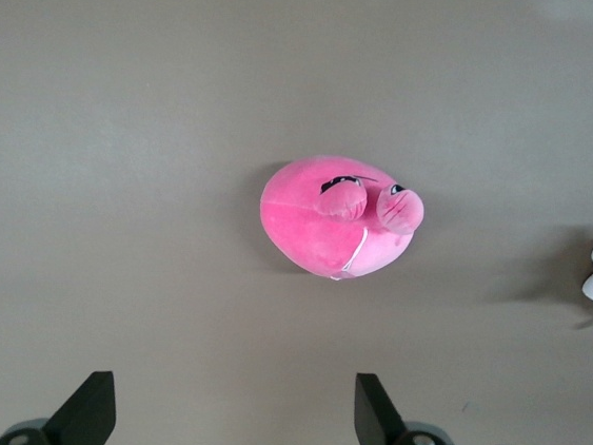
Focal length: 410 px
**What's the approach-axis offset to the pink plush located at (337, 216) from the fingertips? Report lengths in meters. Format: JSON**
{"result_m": 0.241}

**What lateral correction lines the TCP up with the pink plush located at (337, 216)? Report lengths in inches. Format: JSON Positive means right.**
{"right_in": 3.3}

